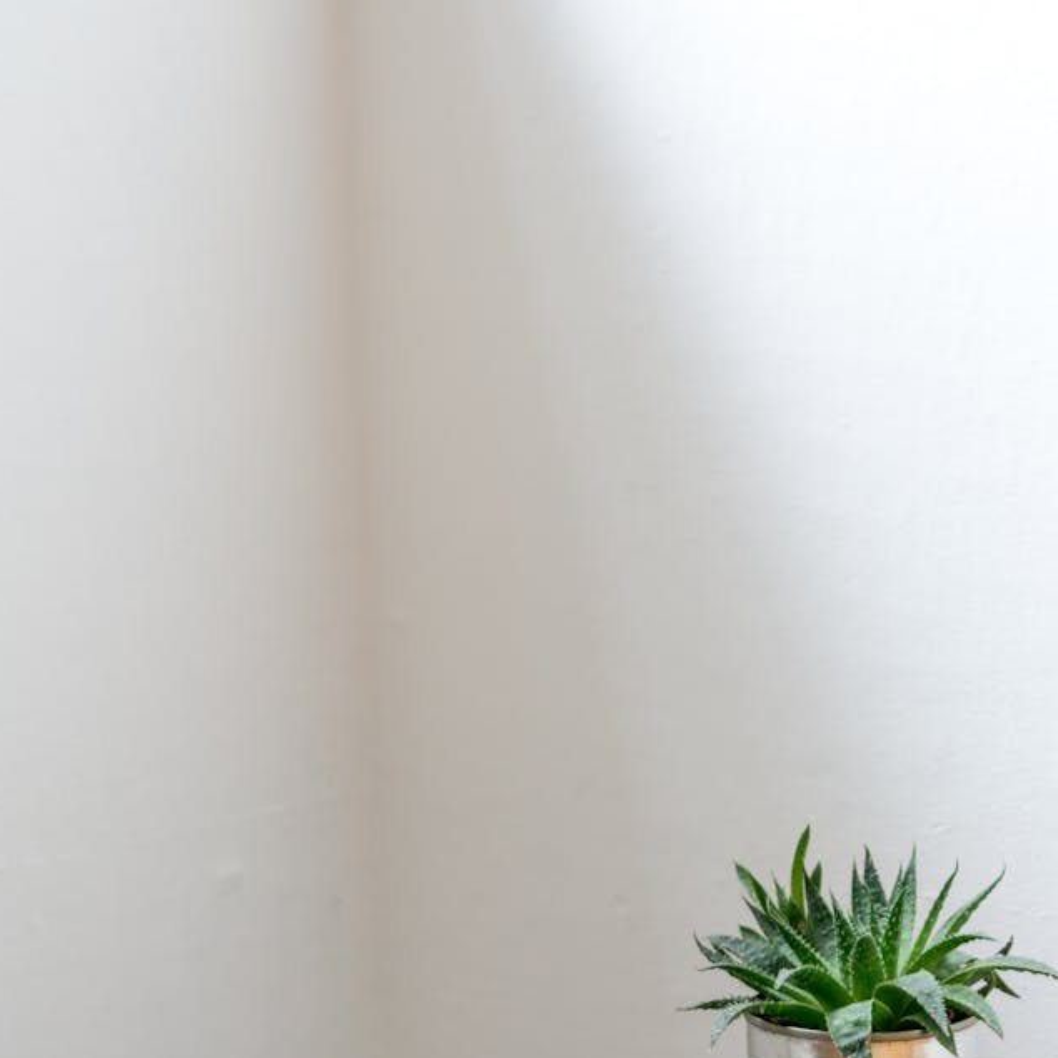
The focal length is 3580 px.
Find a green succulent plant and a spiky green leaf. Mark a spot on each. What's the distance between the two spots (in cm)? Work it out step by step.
Green succulent plant: pixel (861, 960), depth ≈ 175.3 cm
Spiky green leaf: pixel (900, 920), depth ≈ 177.1 cm
Offset in the image plane ≈ 2.7 cm
Depth offset = 177.1 - 175.3 = 1.8 cm
Straight-line distance = √(offset in the image plane² + depth offset²) = √(2.7² + 1.8²) = 3.2 cm
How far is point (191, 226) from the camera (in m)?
2.114
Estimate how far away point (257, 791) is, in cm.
217.9
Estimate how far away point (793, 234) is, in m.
1.952
